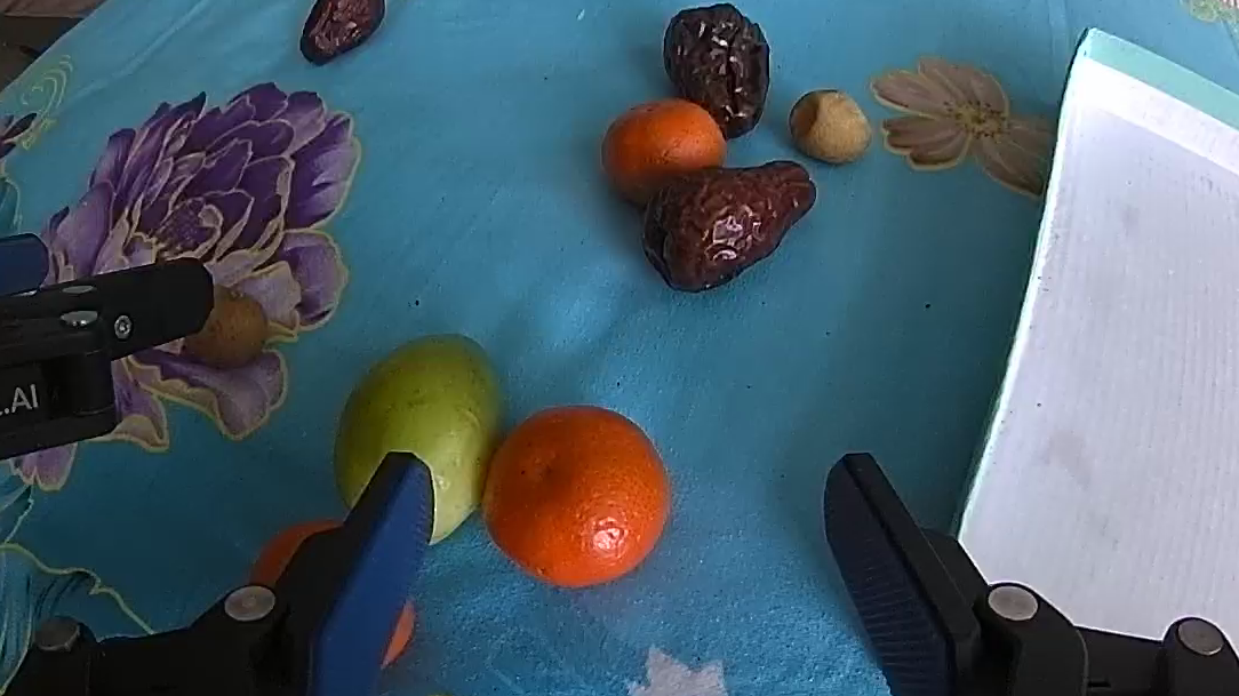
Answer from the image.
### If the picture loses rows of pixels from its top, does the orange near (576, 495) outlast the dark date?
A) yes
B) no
A

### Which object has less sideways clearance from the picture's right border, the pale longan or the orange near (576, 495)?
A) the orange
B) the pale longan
B

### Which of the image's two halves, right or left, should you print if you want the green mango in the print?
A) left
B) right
A

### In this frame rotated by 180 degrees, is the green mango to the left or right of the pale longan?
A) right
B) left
A

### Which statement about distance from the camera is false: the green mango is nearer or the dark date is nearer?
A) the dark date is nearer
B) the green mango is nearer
A

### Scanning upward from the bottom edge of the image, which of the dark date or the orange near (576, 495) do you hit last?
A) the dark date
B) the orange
A

